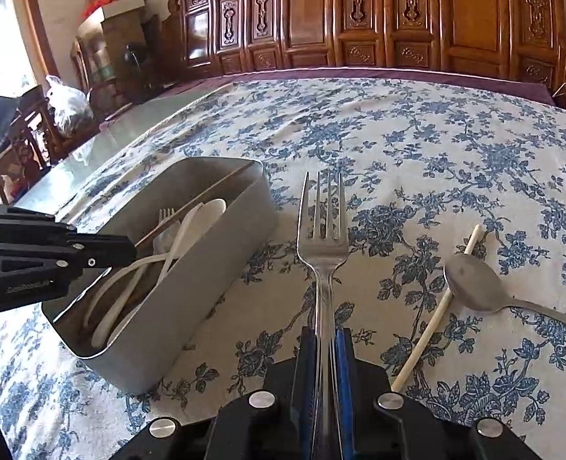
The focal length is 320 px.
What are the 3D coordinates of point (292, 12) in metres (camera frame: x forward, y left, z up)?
(1.221, -0.009, 1.000)

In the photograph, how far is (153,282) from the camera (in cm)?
26.1

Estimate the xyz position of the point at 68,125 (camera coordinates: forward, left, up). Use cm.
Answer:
(151.2, 128.6, 64.2)

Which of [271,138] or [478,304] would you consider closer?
[478,304]

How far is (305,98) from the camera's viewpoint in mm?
558

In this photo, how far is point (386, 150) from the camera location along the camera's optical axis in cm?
35.3

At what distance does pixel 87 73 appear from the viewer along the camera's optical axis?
60.98 inches

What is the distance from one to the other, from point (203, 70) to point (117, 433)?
1854 mm

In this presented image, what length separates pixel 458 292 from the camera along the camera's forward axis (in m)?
0.177

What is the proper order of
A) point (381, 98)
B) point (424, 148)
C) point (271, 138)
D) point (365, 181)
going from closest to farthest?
point (365, 181) → point (424, 148) → point (271, 138) → point (381, 98)

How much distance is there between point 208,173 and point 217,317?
0.156m

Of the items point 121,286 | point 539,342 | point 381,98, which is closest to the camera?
point 539,342

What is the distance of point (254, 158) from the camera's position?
0.404 meters

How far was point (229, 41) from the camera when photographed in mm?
1472

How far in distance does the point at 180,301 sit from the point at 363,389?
14.9cm

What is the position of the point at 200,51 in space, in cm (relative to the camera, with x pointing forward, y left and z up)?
(160.5, 50.3, 103.3)

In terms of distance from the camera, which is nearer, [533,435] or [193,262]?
[533,435]

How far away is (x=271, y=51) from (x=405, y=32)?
2.120 feet

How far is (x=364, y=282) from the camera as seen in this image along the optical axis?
0.709 feet

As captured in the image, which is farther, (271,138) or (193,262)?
(271,138)

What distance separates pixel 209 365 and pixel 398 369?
120 mm

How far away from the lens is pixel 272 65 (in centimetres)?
140.2

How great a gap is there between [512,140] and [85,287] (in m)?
0.509
